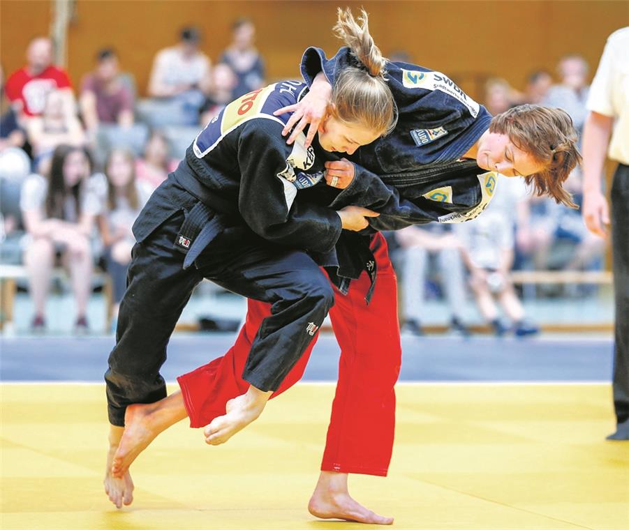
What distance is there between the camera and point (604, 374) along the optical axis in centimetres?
1328

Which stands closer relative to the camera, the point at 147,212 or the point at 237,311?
the point at 147,212

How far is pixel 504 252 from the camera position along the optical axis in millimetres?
18234

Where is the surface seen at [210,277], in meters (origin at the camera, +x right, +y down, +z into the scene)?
(-0.33, 0.04, 6.41)

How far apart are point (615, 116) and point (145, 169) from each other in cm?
931

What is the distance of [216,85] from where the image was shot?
71.7 feet

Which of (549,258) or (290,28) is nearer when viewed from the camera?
(549,258)

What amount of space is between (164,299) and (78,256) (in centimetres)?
1071

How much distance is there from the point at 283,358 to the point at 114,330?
1074cm

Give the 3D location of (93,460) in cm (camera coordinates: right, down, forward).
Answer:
(-87, 77, 793)

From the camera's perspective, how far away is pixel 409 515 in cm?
652

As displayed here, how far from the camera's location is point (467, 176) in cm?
664

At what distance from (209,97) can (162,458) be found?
14118 millimetres

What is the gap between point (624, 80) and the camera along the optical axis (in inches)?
349

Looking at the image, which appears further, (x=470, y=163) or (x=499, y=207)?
(x=499, y=207)

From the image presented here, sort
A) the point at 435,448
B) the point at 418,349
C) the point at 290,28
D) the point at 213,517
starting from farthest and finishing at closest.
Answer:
the point at 290,28
the point at 418,349
the point at 435,448
the point at 213,517

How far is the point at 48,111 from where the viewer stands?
19172 mm

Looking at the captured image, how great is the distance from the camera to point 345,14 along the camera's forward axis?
6.05 m

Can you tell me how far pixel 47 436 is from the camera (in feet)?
28.9

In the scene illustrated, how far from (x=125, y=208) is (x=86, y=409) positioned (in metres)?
7.45

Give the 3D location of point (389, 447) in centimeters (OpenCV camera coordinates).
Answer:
(25, 61, 671)

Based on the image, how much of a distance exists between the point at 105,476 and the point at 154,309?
687 mm

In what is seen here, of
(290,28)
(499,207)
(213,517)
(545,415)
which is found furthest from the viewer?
(290,28)
